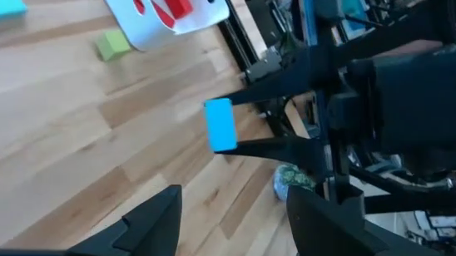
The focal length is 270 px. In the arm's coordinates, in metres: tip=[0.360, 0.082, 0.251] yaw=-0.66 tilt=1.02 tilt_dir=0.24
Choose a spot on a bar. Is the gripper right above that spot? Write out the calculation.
Bar: at (220, 125)
Where the gripper would land: (45, 235)
Offset right in the picture ≈ 0.018 m
Offset up in the picture ≈ 0.051 m
Picture right, in the arm's axes = (cos(yaw), sin(yaw)) = (cos(-0.66), sin(-0.66)) = (0.790, -0.613)
Picture up, in the arm's axes = (-sin(yaw), cos(yaw)) = (0.613, 0.790)
Move = offset right × picture right + offset up × picture up = 0.018 × (0.790, -0.613) + 0.051 × (0.613, 0.790) = (0.045, 0.029) m
Target = tip + move = (0.360, 0.082) + (0.045, 0.029) = (0.405, 0.111) m
Length of the move = √(0.045² + 0.029²) = 0.054 m
Lined up (within 0.02 m)? 0.054 ≥ 0.02, so no
